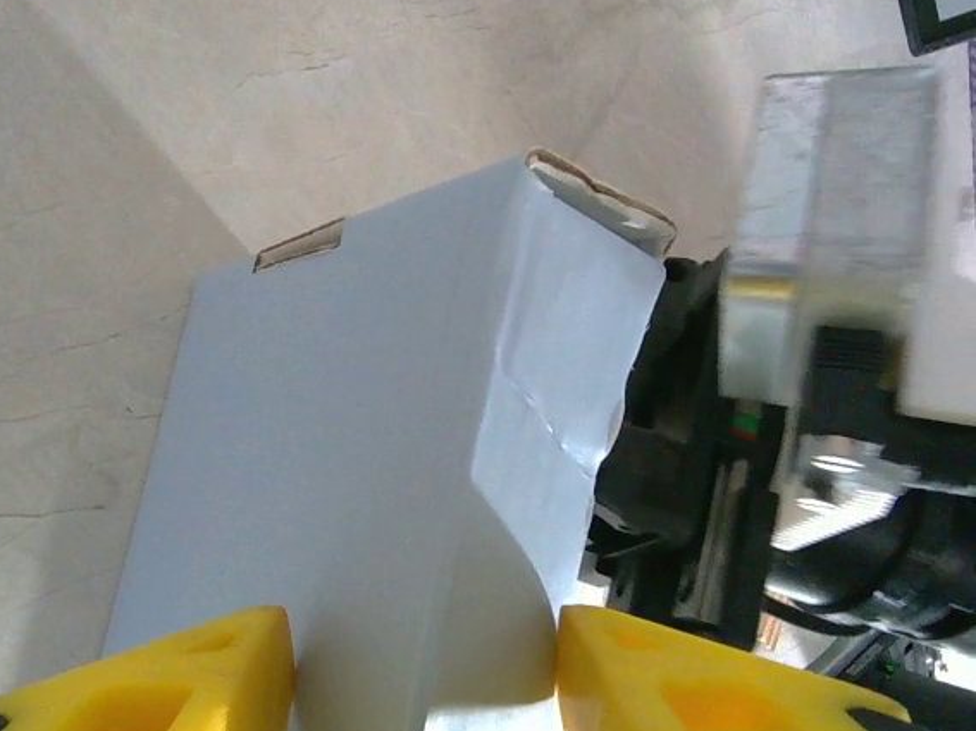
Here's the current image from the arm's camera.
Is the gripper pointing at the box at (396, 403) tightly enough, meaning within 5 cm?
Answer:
yes
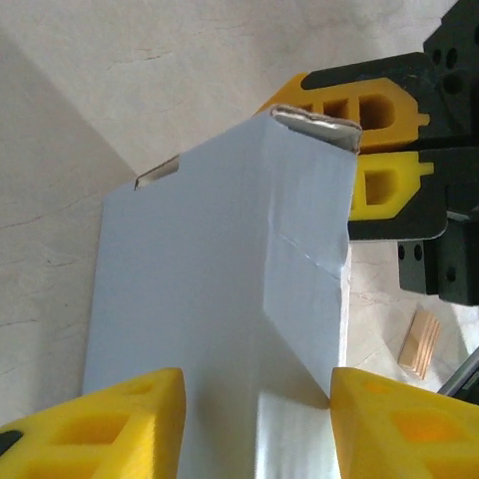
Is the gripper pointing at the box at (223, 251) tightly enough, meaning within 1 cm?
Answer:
no
